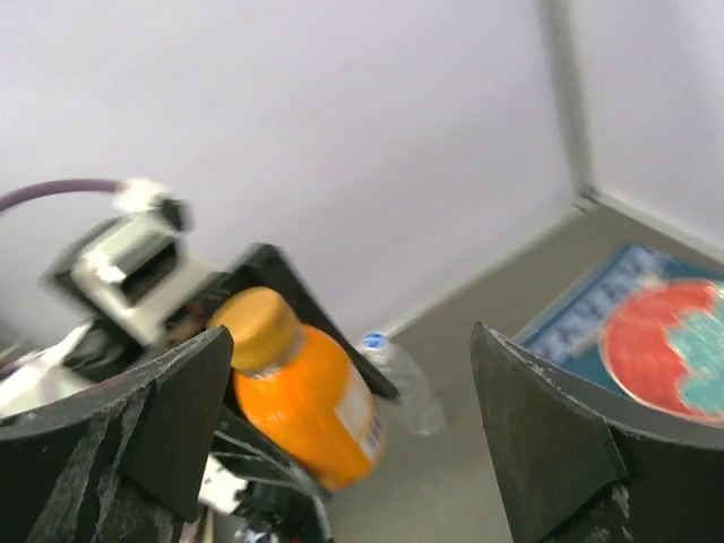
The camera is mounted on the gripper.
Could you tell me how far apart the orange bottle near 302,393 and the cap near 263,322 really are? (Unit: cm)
4.1
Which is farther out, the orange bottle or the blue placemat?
blue placemat
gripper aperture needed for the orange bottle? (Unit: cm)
5.7
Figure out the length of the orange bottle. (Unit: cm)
12.6
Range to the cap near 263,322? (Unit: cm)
20.5
